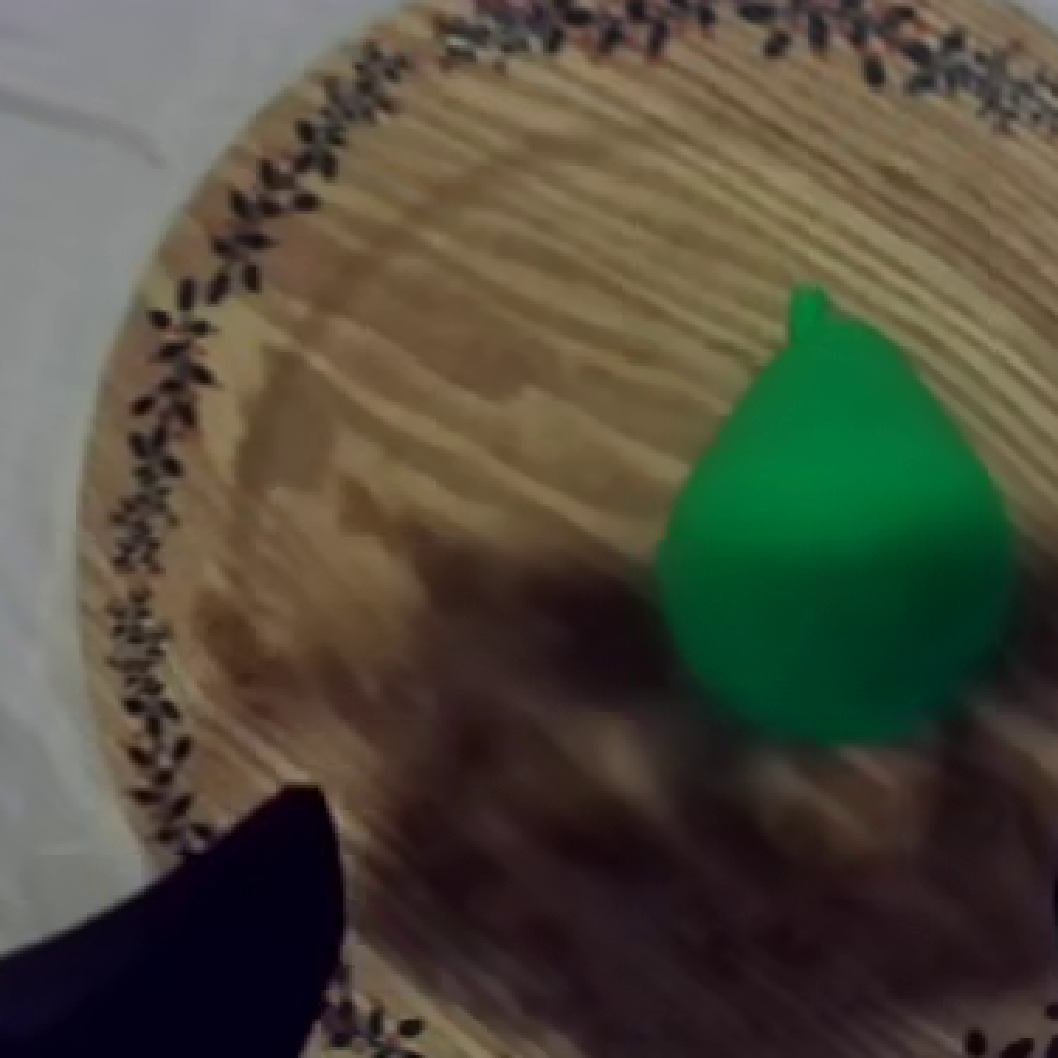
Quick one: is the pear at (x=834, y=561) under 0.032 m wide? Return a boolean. False
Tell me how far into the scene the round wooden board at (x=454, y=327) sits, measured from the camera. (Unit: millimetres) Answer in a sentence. Measured from the camera, the round wooden board at (x=454, y=327) is 254 mm away.
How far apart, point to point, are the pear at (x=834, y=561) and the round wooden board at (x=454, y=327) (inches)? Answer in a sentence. As the crow flies, the pear at (x=834, y=561) to the round wooden board at (x=454, y=327) is 5 in.
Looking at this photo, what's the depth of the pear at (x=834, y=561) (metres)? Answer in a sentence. From the viewpoint of this photo, the pear at (x=834, y=561) is 0.19 m away.
